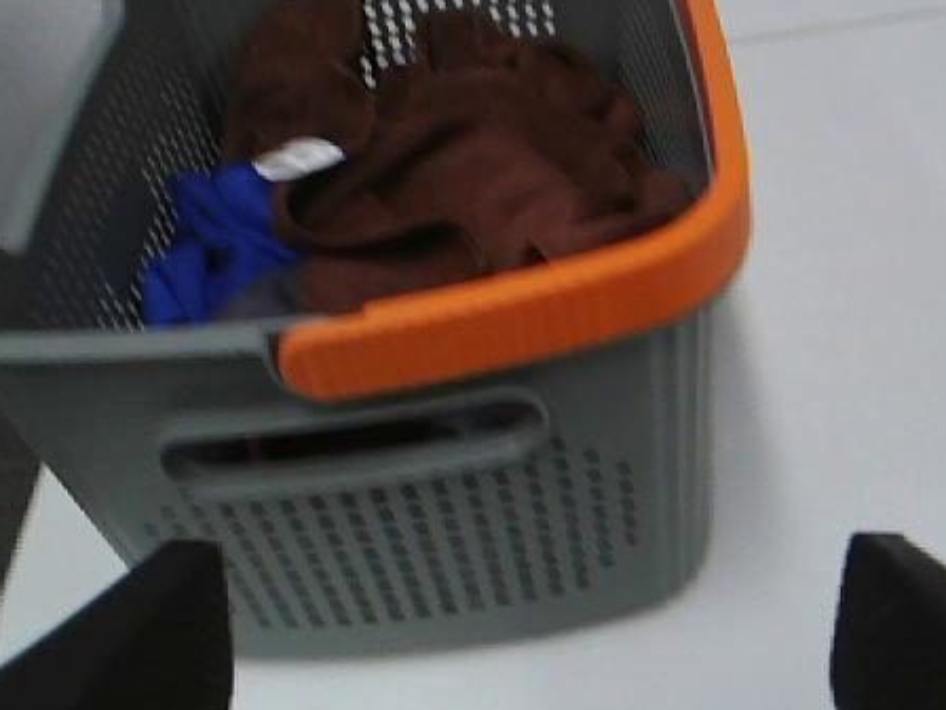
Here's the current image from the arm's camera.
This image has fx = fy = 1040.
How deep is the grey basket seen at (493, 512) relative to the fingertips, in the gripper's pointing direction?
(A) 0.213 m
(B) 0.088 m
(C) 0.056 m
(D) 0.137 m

A

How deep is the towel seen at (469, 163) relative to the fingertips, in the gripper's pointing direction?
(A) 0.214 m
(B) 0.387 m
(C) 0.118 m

B

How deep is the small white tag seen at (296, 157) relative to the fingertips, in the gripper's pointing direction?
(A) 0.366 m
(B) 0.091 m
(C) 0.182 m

A

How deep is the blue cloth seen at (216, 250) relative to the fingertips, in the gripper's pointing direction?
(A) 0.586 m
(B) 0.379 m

B

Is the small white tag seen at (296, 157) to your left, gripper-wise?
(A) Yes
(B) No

A

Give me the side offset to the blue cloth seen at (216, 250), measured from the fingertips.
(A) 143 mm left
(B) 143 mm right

A

